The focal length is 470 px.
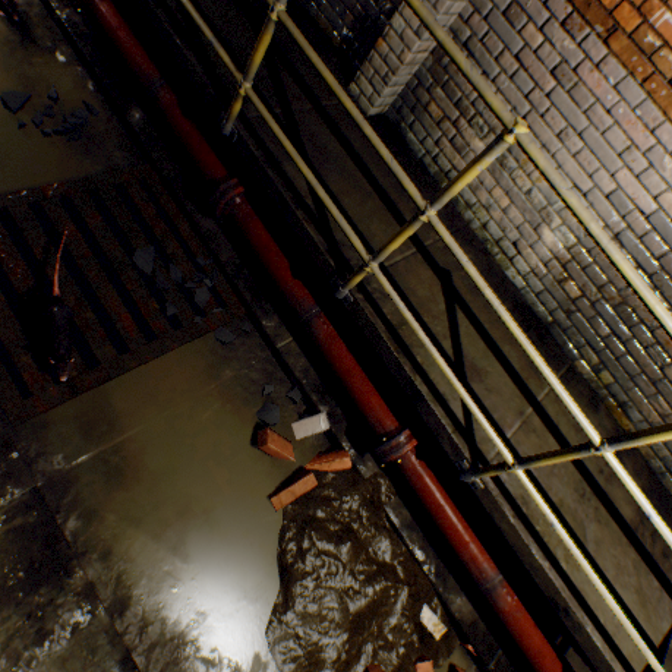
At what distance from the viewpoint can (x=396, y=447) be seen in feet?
9.73

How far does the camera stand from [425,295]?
9.93 feet

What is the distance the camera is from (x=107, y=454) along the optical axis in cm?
262

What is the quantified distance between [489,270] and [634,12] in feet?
5.32

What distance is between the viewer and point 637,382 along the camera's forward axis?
10.8ft

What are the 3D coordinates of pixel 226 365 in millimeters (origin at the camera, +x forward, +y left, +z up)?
(3211, 774, -197)

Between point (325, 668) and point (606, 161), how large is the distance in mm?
3346

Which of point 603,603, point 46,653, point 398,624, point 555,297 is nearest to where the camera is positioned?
point 46,653

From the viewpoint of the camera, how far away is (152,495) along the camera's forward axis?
8.73 feet

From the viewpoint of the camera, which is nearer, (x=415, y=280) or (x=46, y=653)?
(x=46, y=653)

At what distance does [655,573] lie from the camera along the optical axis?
10.0 feet

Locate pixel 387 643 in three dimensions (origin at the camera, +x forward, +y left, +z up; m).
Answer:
(2.97, -0.30, -1.88)

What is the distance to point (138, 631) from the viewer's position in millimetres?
2386

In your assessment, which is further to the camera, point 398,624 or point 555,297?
point 555,297

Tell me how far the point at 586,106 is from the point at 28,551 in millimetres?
3798

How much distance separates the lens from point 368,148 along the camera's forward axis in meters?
3.36

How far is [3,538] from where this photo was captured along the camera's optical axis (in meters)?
2.13

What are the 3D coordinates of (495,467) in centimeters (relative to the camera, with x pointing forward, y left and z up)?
(251, -81, -67)

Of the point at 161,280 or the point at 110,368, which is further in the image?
the point at 161,280

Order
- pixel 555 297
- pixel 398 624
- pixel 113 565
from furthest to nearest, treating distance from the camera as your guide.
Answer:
pixel 555 297 > pixel 398 624 > pixel 113 565

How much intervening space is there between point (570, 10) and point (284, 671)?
13.1ft

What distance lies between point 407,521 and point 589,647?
114 centimetres

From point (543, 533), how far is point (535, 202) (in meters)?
2.05
